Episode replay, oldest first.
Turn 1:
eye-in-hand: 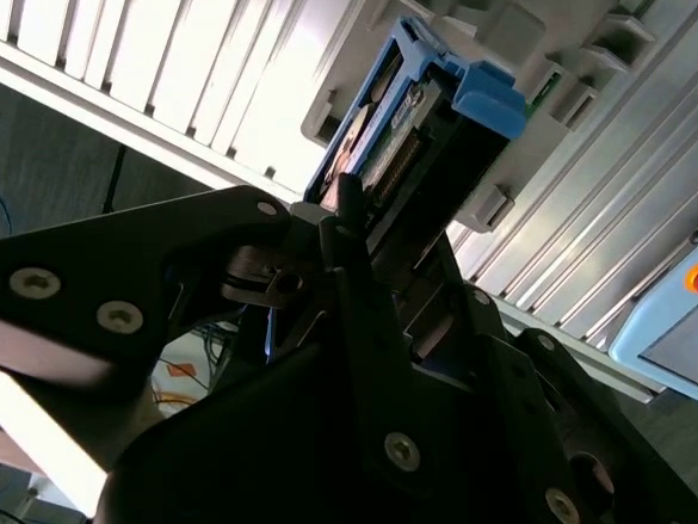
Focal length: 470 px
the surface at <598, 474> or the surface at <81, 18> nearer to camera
the surface at <598, 474>

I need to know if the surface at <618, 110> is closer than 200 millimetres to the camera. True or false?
false

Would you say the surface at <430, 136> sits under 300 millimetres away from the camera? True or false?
true

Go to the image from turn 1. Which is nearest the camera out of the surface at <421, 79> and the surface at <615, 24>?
the surface at <421, 79>

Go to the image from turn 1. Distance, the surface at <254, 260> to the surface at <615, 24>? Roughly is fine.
376 millimetres

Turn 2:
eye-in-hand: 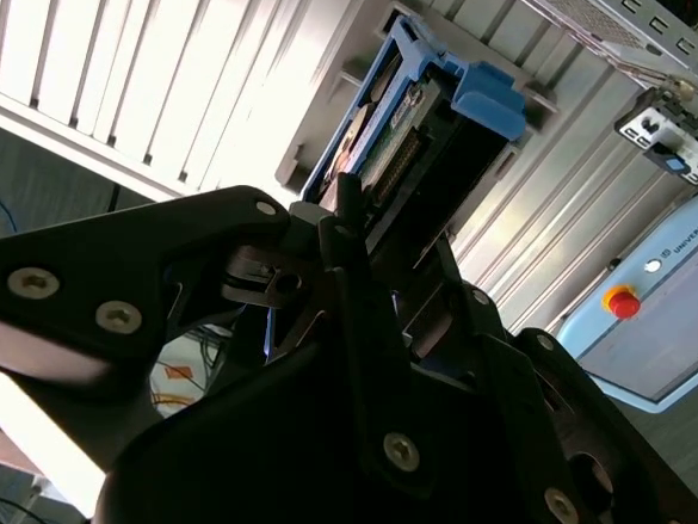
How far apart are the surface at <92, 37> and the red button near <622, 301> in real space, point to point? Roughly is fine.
599 millimetres

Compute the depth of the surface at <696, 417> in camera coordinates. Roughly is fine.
1862 millimetres

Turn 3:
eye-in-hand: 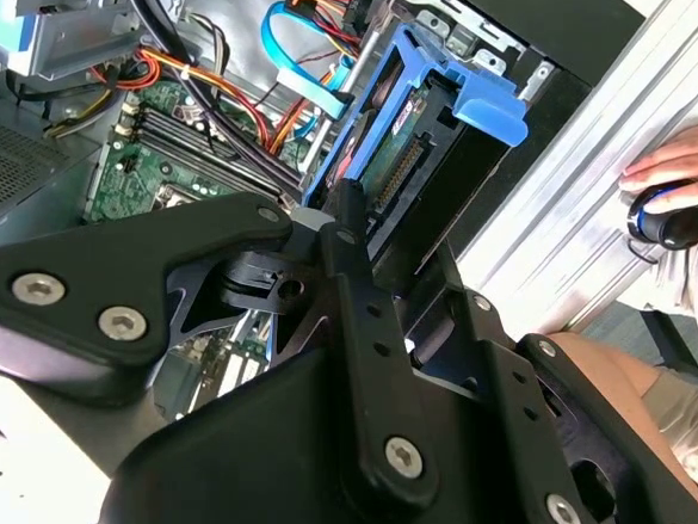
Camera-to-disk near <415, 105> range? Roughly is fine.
132 millimetres

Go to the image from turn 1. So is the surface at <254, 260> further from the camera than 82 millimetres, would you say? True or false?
true

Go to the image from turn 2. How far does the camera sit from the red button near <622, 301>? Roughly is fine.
507 millimetres

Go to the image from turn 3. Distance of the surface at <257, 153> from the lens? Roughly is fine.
343 millimetres

